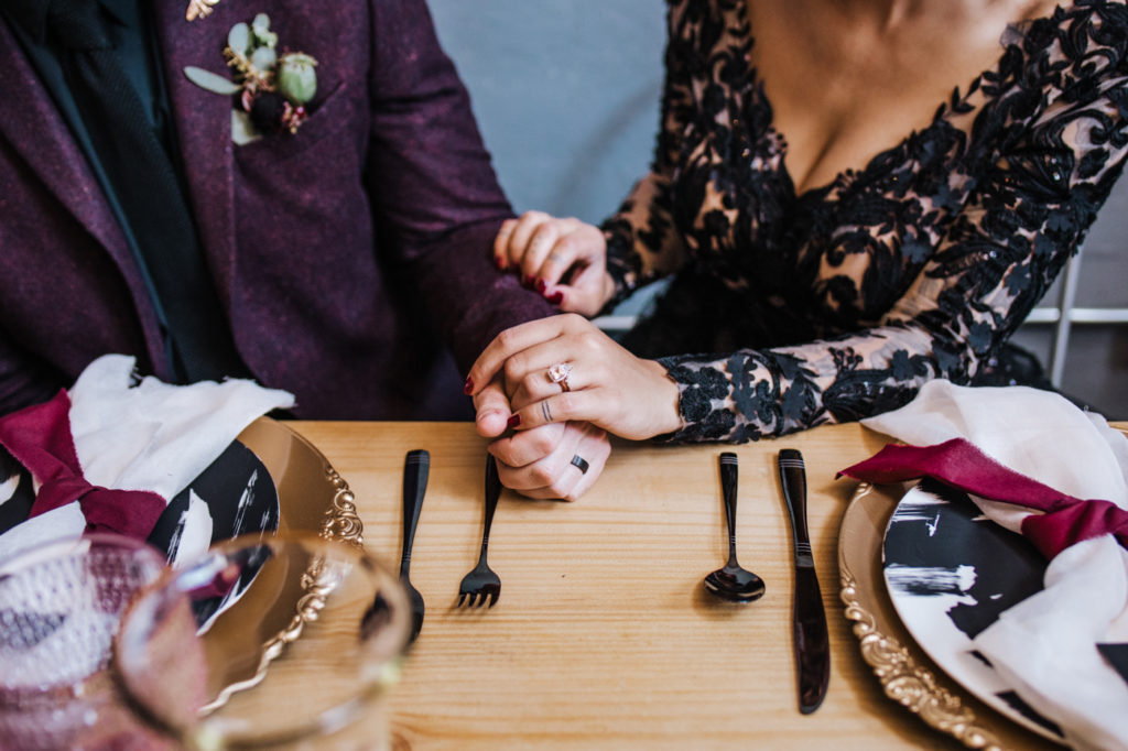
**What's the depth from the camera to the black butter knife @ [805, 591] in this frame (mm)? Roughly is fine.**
701mm

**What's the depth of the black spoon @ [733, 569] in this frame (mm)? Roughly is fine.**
721mm

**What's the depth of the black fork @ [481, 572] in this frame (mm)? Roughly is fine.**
726mm

